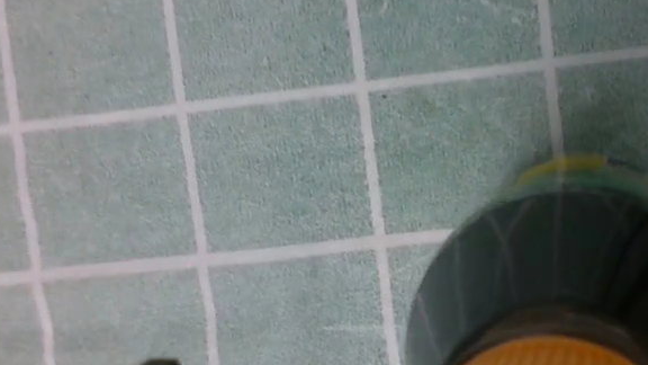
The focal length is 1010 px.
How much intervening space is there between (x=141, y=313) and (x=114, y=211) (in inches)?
1.11

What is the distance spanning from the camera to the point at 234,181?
269 mm

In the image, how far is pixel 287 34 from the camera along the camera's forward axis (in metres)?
0.26

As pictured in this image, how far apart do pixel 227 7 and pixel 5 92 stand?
0.221ft

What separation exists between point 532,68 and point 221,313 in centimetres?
10.4

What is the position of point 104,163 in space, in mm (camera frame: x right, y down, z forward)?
(-58, -5, 279)

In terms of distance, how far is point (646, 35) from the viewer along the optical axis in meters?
0.24

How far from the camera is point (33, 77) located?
0.28 meters

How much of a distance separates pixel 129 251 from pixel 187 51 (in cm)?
5.6

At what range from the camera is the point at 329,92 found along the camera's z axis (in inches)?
10.25

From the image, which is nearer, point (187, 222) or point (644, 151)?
point (644, 151)

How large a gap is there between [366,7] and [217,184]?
0.06m

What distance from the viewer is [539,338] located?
106mm

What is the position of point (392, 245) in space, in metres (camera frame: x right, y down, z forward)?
(0.017, 0.016, 0.258)

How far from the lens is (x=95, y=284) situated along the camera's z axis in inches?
11.12

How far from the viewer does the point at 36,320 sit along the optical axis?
0.945 ft

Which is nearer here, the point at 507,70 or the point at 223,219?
the point at 507,70

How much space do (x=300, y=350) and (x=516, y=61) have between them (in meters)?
0.09

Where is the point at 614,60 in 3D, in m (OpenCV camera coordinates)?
(0.070, -0.030, 0.239)

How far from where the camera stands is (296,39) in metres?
0.26

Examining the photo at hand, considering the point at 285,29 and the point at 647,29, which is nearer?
the point at 647,29
